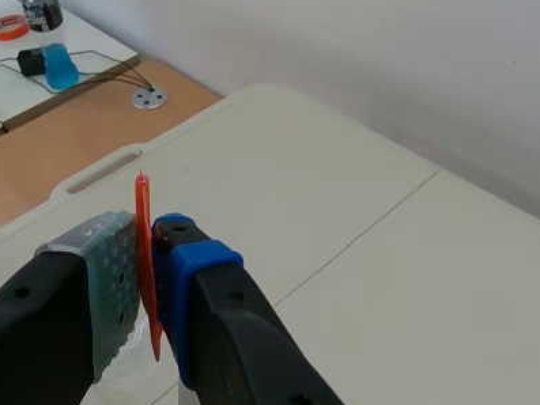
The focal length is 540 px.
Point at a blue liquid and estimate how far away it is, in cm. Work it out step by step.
Pixel: (60, 71)
Edges: (47, 46), (68, 87)
Apparent span = sqrt((68 - 47)**2 + (87 - 46)**2) = 46 px
Actual span ~ 9.3 cm
Distance from the camera = focal length * actual span / apparent span = 540 * 9.3 / 46 = 109.2 cm
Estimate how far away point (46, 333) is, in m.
0.088
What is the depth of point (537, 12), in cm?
54.5
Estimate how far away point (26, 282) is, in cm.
9.3
